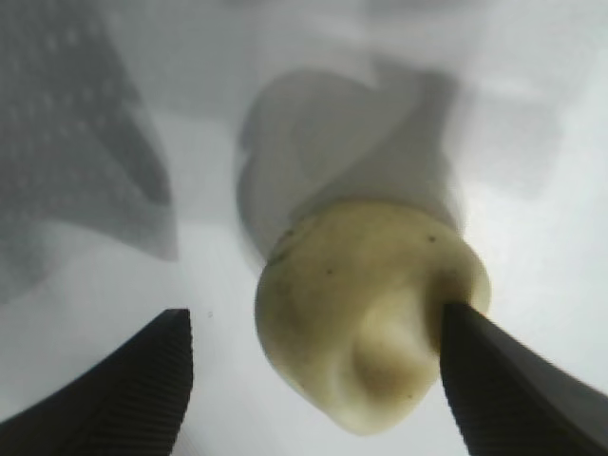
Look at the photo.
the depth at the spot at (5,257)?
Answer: It's roughly 6.6 inches from the lens.
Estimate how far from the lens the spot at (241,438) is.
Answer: It's 8.5 inches away.
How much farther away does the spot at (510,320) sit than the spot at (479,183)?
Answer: Looks like 1.1 inches.
